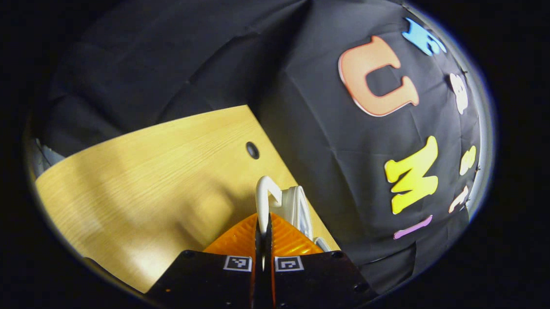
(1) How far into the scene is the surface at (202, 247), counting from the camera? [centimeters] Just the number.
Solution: 15.0
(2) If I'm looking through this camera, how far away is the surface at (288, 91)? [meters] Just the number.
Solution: 0.423
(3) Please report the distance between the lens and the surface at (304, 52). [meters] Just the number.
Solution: 0.356
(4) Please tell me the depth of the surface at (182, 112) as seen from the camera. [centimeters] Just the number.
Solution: 50.4
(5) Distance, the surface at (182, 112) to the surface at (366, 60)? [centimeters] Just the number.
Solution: 68.9
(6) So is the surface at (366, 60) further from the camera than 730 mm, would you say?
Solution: No
